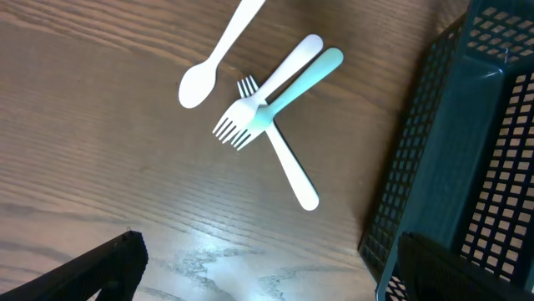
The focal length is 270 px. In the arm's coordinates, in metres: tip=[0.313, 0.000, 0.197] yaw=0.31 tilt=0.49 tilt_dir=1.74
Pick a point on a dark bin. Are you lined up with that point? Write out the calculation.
Dark bin: pixel (476, 150)
Where the gripper would land: (254, 185)
Offset right in the image ≈ 0.256 m
Offset up in the image ≈ 0.041 m
Image right, in the arm's axes = (cos(yaw), sin(yaw)) = (cos(0.31), sin(0.31)) = (0.952, 0.305)
Image up, in the arm's axes = (-sin(yaw), cos(yaw)) = (-0.305, 0.952)
Move = offset right × image right + offset up × image up = 0.256 × (0.952, 0.305) + 0.041 × (-0.305, 0.952) = (0.231, 0.117) m
Target = tip + move = (0.313, 0.000) + (0.231, 0.117) = (0.544, 0.117) m
Length of the move = √(0.231² + 0.117²) = 0.259 m
Lined up (within 0.02 m)? 0.259 ≥ 0.02, so no
